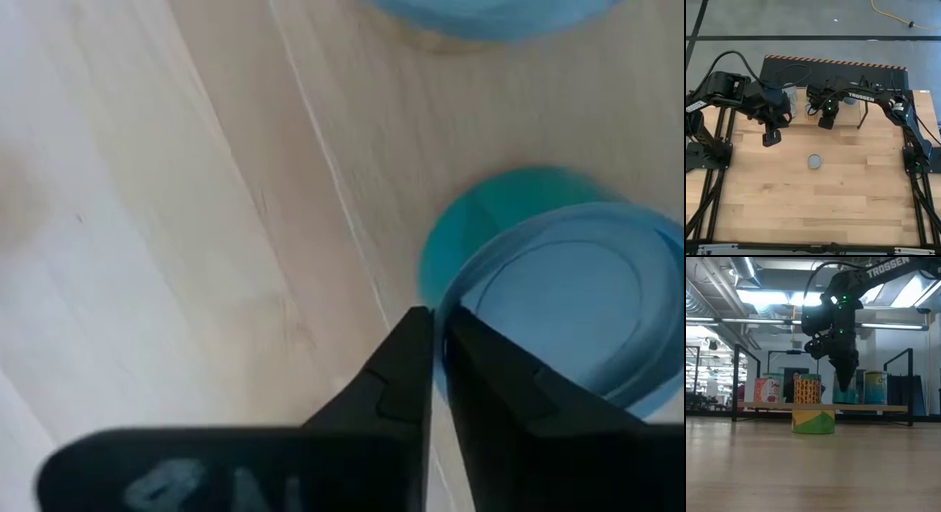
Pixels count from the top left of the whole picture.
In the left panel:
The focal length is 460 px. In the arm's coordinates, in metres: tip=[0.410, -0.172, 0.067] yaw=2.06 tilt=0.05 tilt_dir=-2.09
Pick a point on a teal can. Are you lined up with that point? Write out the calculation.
Teal can: at (576, 290)
Going straight down, the gripper lands at: (427, 286)
Gap right in the image ≈ 0.036 m
Gap up in the image ≈ 0.008 m
Image right, in the arm's axes = (cos(yaw), sin(yaw)) = (cos(2.06), sin(2.06)) = (-0.470, 0.883)
Image up, in the arm's axes = (-sin(yaw), cos(yaw)) = (-0.883, -0.470)
Move = gap right × image right + gap up × image up = 0.036 × (-0.470, 0.883) + 0.008 × (-0.883, -0.470) = (-0.024, 0.028) m
New position = tip + move = (0.410, -0.172) + (-0.024, 0.028) = (0.386, -0.144) m
Distance to move = √((-0.024)² + 0.028²) = 0.037 m
Lined up (within 0.02 m)? 0.037 ≥ 0.02, so no
